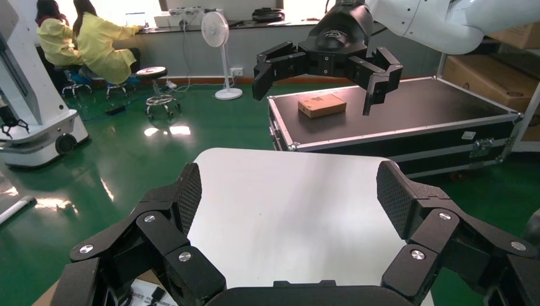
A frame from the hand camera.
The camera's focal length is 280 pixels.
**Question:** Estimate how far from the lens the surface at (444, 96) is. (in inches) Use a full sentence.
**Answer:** Measured from the camera, the surface at (444, 96) is 71.4 in away.

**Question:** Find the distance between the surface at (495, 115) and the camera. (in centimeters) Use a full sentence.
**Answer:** The camera sees the surface at (495, 115) at a depth of 156.3 cm.

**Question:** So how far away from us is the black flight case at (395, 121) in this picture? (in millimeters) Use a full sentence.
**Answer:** The black flight case at (395, 121) has a depth from the camera of 1532 mm.

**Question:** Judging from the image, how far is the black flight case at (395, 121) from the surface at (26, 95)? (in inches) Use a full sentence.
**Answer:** From the black flight case at (395, 121) to the surface at (26, 95) it is 100.2 in.

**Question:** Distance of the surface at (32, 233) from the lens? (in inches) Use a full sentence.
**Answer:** From the lens, the surface at (32, 233) is about 65.0 in away.

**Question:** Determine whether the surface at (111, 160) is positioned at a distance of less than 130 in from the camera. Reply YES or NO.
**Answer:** YES.

